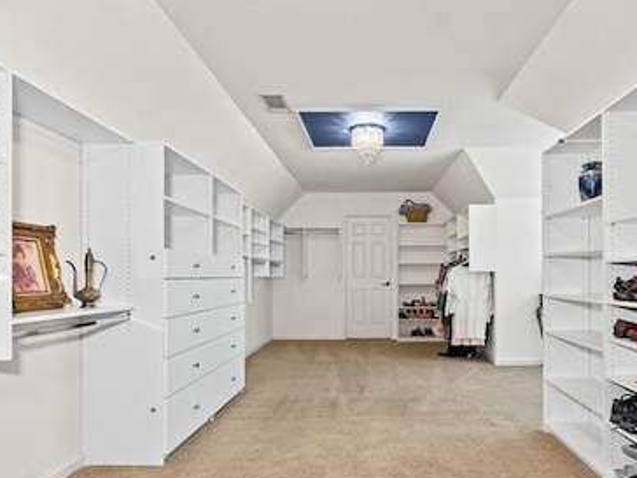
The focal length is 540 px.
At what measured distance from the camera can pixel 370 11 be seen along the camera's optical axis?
286cm

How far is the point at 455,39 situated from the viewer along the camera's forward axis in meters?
3.14

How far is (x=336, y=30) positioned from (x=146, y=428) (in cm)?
245

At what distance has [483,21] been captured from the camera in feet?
9.57

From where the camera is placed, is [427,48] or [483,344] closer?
[427,48]

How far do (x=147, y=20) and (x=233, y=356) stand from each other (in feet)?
8.52

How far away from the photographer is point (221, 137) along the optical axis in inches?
189

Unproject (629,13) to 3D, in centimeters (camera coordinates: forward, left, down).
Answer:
(246, -147, -106)

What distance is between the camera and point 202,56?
351 cm

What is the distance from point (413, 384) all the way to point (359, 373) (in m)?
0.76

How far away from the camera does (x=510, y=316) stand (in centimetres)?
594

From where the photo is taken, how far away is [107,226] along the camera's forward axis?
314 centimetres

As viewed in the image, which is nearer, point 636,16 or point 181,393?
point 636,16

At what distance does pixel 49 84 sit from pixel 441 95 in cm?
264

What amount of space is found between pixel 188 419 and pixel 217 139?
242 centimetres

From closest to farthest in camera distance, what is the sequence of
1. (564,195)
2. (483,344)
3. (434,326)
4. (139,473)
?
(139,473)
(564,195)
(483,344)
(434,326)

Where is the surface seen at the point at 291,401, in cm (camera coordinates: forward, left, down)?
(438, 21, 134)

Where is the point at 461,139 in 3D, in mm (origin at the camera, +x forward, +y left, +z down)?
(5398, -1462, -1003)

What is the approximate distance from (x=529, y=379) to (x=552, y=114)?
2629 mm

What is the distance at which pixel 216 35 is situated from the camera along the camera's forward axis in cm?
321

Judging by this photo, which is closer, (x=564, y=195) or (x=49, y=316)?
(x=49, y=316)

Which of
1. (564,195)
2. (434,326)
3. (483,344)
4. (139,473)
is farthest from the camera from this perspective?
(434,326)

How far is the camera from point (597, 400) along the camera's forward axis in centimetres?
288
